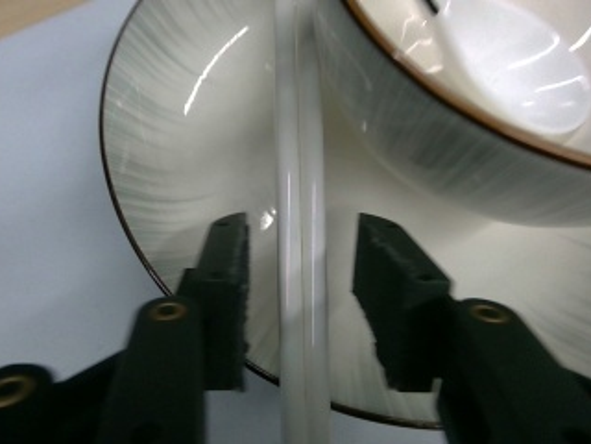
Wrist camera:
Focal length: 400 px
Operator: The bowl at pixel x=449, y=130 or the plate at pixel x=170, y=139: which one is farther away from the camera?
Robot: the plate
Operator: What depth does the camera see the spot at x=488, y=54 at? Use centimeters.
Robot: 13.1 cm
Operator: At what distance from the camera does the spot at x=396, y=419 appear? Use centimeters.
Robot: 7.6 cm
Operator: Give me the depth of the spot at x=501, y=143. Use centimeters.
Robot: 6.8 cm
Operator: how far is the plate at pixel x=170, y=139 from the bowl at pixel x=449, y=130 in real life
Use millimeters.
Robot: 90 mm
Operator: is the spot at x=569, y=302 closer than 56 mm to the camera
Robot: no
